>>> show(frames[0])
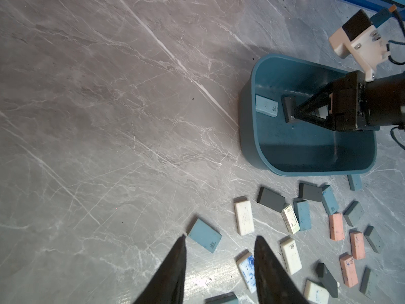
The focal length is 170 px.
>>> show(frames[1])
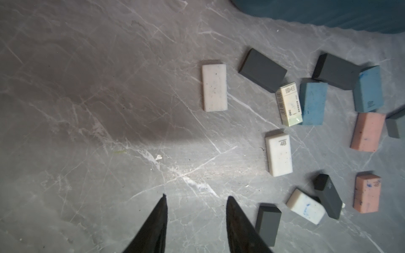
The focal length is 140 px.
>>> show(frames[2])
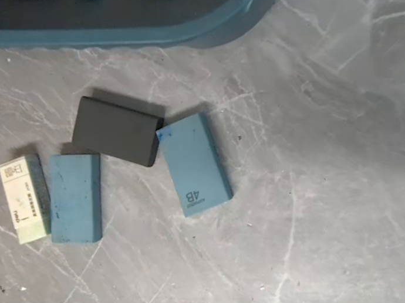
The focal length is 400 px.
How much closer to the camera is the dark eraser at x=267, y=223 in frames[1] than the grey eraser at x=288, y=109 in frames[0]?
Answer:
13.5 centimetres.
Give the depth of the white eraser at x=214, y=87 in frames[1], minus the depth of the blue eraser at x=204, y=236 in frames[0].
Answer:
-8.8 centimetres.
